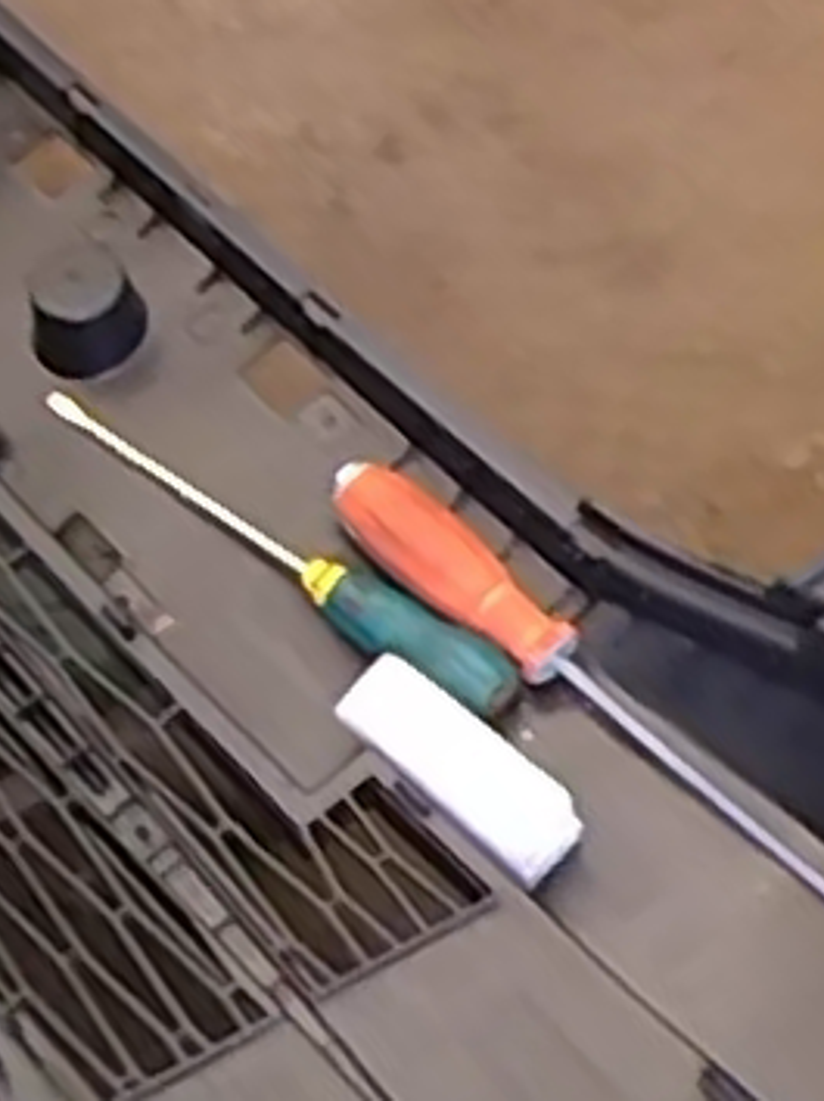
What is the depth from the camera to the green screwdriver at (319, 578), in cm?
72.7
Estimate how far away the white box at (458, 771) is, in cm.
65.8
